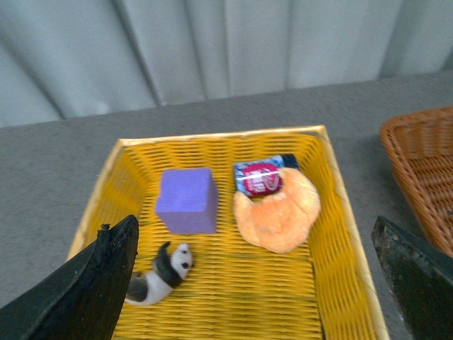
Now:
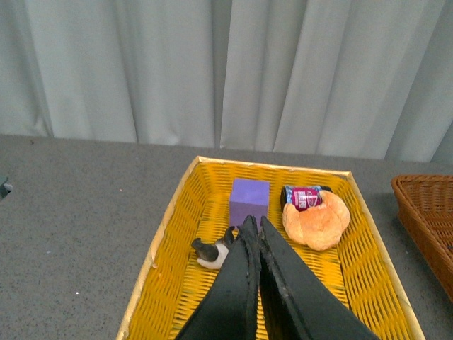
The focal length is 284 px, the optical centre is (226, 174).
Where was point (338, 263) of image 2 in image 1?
[310, 261]
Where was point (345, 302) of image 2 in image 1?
[317, 318]
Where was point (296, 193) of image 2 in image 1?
[248, 174]
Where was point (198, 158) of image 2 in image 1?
[122, 141]
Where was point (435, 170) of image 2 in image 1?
[447, 83]
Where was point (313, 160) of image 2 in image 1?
[282, 100]
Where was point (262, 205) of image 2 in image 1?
[198, 212]
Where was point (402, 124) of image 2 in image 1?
[401, 24]
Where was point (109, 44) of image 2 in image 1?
out of view
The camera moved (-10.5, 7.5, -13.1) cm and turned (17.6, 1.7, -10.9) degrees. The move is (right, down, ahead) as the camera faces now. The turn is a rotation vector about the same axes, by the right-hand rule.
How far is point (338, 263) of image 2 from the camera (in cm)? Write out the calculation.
Match in image 1: (310, 261)
Lens distortion: small
With the camera's turn undone = (310, 261) rotated by (-17.6, -1.7, 10.9) degrees = (284, 386)
Parallax in y = 386 − 263 = 123 px
Pixels from centre = 386 − 174 = 212 px
Depth = (focal length × move down − pixels from centre × move ahead) ÷ parallax = (284 × 7.5 − 212 × (-13.1)) ÷ 123 = (2130 − (-2777.2)) ÷ 123 = 4907.2 ÷ 123 = 39.9 cm
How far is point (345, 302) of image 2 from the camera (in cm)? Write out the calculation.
Match in image 1: (317, 318)
Lens distortion: small
With the camera's turn undone = (317, 318) rotated by (-17.6, -1.7, 10.9) degrees = (284, 470)
Parallax in y = 470 − 302 = 168 px
Pixels from centre = 470 − 174 = 296 px
Depth = (focal length × move down − pixels from centre × move ahead) ÷ parallax = (284 × 7.5 − 296 × (-13.1)) ÷ 168 = (2130 − (-3877.6)) ÷ 168 = 6007.6 ÷ 168 = 35.8 cm
